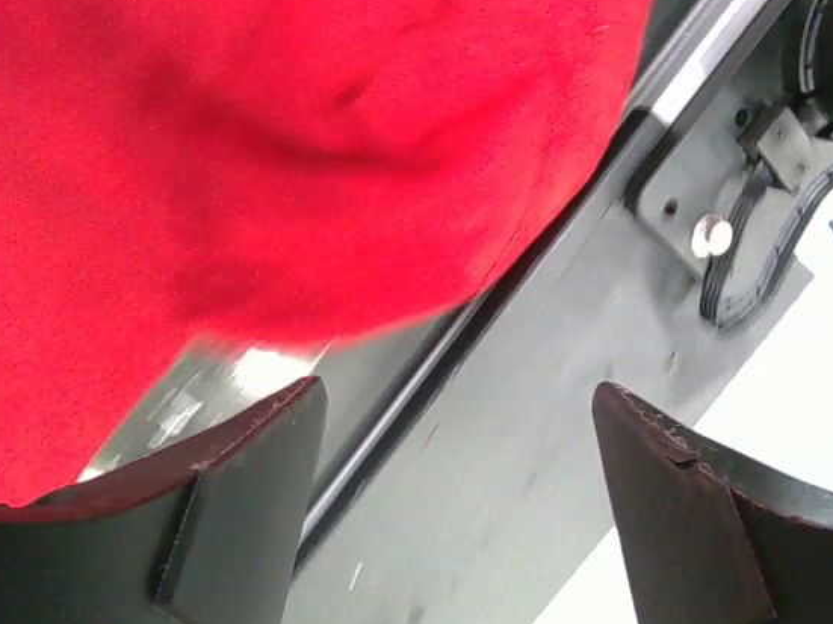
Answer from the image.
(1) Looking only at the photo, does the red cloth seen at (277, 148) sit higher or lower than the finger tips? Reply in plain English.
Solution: In the photo, the red cloth seen at (277, 148) appears higher than the finger tips.
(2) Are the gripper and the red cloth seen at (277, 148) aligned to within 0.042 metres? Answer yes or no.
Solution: no
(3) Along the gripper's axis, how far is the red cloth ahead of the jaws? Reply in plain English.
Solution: Approximately 0.059 metres.
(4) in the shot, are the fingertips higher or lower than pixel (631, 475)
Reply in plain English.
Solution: The fingertips are higher in the shot.
